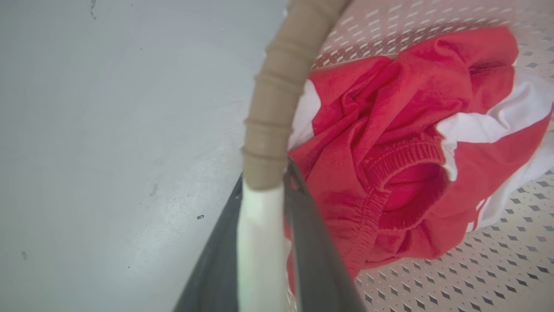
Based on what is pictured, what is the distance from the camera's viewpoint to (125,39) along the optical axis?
323 mm

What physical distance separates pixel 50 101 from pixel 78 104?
0.050 meters

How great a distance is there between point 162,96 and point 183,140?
0.075 metres

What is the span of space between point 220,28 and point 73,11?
24.2 cm

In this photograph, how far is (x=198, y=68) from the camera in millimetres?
328

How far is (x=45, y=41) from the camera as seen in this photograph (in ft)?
1.039

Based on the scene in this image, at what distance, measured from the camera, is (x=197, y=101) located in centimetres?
32.8

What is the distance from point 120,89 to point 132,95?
0.84 inches

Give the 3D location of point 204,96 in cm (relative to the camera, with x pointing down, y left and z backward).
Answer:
(-8.2, 11.4, -32.8)

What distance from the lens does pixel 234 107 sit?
32.7cm

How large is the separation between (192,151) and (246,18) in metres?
0.223

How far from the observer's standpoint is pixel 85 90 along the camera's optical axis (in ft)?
1.056

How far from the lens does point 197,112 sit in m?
0.329

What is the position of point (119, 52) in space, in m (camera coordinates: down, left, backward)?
(-0.152, 0.248, -0.323)

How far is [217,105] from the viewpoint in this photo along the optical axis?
328 mm

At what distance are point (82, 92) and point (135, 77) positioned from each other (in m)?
0.089

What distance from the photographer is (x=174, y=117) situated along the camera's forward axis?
0.328 meters

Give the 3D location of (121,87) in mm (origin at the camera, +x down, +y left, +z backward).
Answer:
(-97, 245, -325)
